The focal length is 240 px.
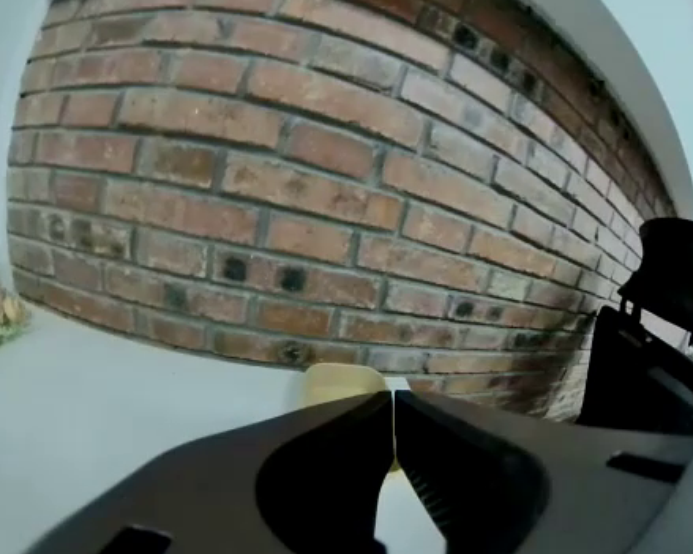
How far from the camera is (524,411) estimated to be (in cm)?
54.5

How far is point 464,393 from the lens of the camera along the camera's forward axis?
1.509 feet

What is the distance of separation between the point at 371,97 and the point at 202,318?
375 millimetres

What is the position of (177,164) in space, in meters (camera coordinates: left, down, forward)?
(0.214, -0.136, 0.259)

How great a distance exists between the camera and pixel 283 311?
1.115 ft

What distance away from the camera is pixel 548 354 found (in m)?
0.472

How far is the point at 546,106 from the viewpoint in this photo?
27.0 cm

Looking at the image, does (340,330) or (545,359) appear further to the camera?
(545,359)

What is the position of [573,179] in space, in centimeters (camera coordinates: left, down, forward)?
(-43.8, -19.9, 32.1)

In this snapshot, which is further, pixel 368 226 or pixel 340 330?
pixel 340 330

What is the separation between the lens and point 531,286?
38.8 centimetres

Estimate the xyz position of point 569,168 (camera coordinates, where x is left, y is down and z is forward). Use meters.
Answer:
(-0.416, -0.215, 0.313)

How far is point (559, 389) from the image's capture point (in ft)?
1.804

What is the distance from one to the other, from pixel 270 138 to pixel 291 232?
0.119 meters

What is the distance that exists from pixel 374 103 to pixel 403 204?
0.451ft

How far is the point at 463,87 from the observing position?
0.258m

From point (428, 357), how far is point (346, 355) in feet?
0.500

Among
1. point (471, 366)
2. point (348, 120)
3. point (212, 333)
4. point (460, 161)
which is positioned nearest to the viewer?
point (348, 120)

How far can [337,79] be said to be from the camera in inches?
9.71

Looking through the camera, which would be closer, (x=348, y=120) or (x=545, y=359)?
(x=348, y=120)

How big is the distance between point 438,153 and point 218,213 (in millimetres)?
299

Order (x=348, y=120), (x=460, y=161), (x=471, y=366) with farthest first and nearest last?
(x=471, y=366)
(x=460, y=161)
(x=348, y=120)

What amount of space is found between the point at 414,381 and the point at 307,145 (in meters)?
0.428
